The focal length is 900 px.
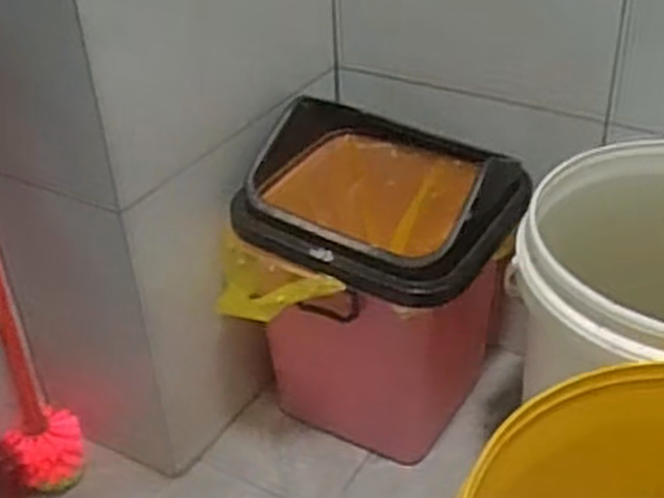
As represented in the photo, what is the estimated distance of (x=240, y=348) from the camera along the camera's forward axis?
1.016 metres

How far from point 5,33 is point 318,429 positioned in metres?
0.537

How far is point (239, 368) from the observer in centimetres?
102.6

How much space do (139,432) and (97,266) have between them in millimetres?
211

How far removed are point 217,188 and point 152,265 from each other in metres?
0.113

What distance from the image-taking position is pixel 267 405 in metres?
1.064

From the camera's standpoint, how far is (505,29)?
959 mm

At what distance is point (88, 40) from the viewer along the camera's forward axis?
712 mm

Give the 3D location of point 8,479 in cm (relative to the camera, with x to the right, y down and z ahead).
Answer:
(-33.3, 23.7, 94.2)

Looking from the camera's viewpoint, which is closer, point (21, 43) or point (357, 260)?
point (21, 43)

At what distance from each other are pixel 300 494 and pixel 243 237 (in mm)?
285

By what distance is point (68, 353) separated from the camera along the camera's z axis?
972mm

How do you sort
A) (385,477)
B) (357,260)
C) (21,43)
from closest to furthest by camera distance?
(21,43)
(357,260)
(385,477)

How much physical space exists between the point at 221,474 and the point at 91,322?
0.716ft

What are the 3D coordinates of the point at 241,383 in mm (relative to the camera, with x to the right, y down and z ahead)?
(-103, 154, 1040)

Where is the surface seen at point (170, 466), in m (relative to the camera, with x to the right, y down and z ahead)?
(-0.175, 0.236, 0.988)

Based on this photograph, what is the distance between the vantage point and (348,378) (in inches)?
38.55

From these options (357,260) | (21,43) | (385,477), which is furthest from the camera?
(385,477)

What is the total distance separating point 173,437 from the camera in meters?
0.968

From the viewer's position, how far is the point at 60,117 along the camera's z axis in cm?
78.3

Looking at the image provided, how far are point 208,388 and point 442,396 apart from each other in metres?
0.259

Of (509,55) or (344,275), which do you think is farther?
(509,55)

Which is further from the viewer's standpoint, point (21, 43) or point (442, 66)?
point (442, 66)
